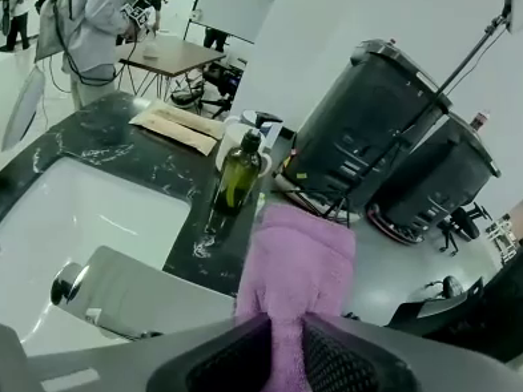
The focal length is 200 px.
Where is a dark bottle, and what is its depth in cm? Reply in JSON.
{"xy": [244, 162], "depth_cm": 29.3}
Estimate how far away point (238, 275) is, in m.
0.30
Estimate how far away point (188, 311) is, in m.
0.24
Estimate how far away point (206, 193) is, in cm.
36.8
